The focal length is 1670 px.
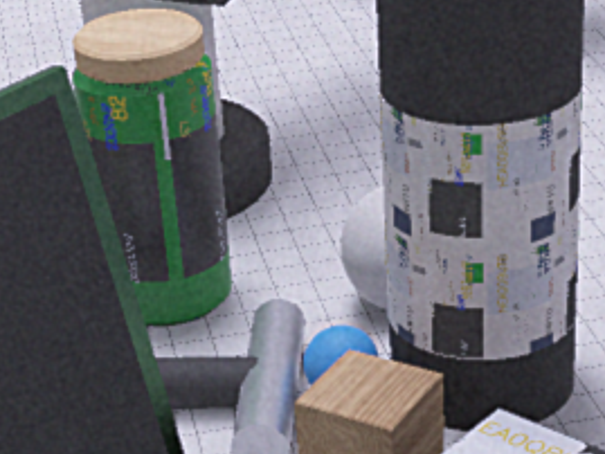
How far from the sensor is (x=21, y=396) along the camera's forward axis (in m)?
0.624

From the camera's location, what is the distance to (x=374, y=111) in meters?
1.092

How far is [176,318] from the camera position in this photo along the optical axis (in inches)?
33.83

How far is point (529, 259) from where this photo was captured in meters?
0.728

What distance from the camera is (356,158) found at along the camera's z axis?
1032 millimetres

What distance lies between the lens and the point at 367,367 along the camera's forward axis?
735 mm
